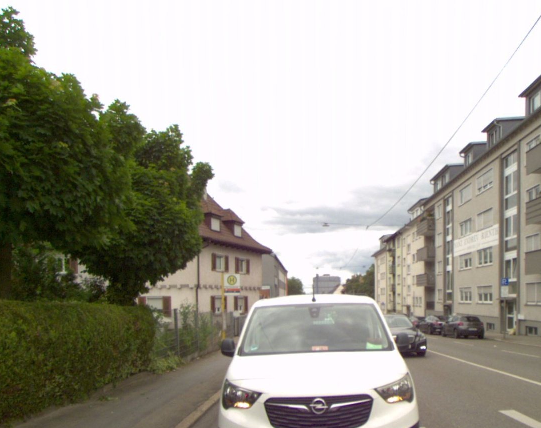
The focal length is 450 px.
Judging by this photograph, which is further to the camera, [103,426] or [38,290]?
[38,290]

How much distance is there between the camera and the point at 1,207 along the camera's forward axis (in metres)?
5.85

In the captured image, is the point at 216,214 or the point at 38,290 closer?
the point at 38,290

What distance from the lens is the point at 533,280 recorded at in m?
24.5

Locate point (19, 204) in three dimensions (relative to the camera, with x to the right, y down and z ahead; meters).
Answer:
(-2.91, -0.04, 5.91)

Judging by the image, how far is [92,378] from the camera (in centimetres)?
769

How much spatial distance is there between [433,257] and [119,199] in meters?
42.5

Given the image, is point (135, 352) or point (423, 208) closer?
point (135, 352)

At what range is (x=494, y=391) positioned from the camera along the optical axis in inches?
316

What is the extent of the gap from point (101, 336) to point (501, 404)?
7051 mm

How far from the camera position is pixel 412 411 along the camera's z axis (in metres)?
3.46

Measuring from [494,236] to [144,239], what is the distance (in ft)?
91.3

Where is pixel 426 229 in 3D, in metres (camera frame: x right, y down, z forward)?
(16.09, 1.67, 45.53)

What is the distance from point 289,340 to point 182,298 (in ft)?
81.2

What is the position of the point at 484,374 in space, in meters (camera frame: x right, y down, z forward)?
(5.25, 3.84, 10.03)

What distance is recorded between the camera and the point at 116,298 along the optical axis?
420 inches

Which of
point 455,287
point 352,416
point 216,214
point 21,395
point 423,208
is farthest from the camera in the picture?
point 423,208

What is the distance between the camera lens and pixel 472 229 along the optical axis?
114ft

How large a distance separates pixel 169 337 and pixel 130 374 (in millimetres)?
2976

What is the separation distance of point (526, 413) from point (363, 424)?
4.63m

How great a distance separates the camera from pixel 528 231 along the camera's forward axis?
2567 centimetres

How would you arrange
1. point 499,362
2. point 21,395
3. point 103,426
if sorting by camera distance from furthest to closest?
point 499,362 > point 103,426 > point 21,395

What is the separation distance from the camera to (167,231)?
32.8 feet
